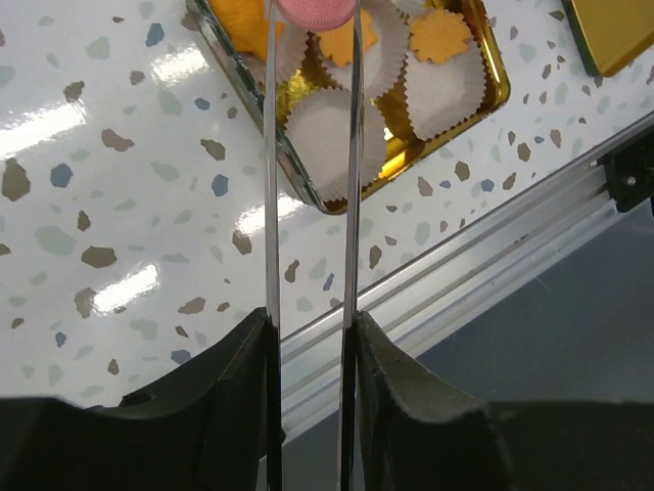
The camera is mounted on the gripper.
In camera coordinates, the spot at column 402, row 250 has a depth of 35.4cm.
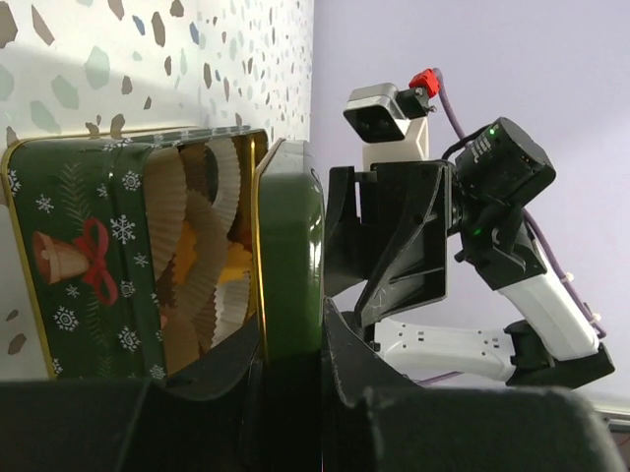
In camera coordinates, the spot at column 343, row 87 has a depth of 78.1cm.
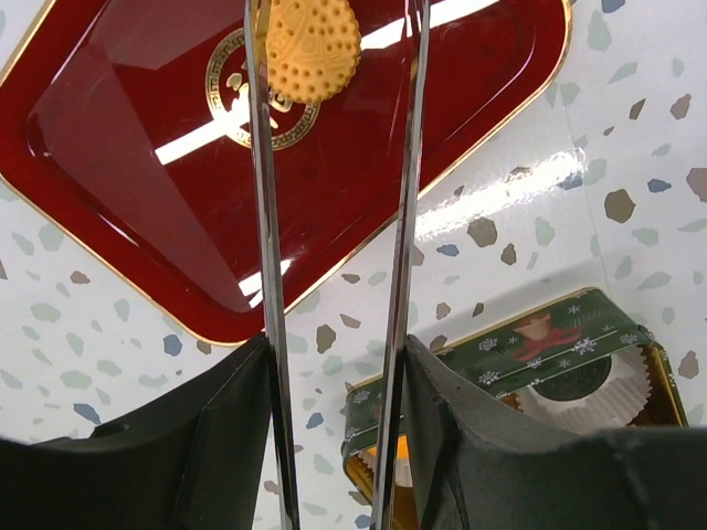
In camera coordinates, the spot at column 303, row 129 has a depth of 21.0cm.
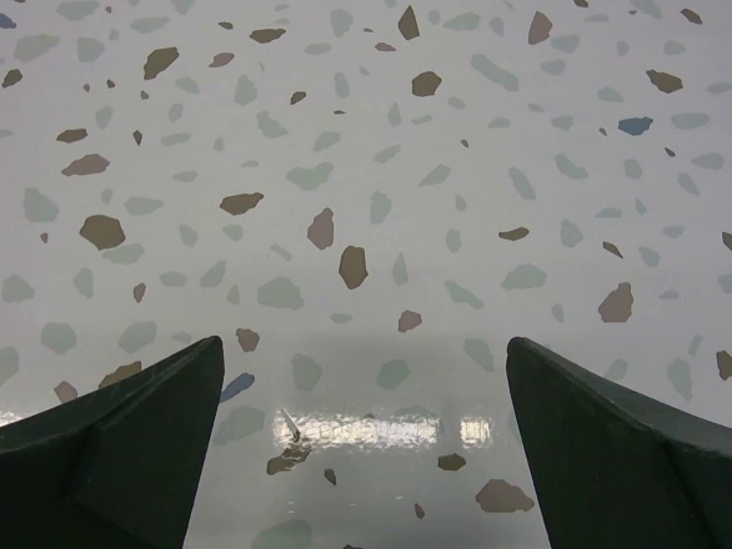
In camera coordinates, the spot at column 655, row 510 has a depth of 7.2cm.
